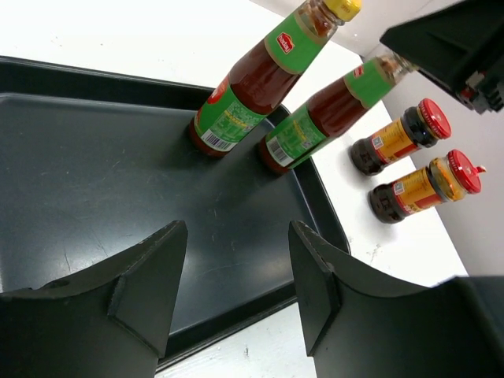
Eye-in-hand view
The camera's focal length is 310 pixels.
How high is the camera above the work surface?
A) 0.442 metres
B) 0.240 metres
B) 0.240 metres
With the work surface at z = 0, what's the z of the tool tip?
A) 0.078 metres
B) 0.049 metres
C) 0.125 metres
C) 0.125 metres
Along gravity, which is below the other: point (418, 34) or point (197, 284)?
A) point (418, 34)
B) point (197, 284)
B) point (197, 284)
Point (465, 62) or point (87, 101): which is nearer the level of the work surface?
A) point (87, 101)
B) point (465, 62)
A) point (87, 101)
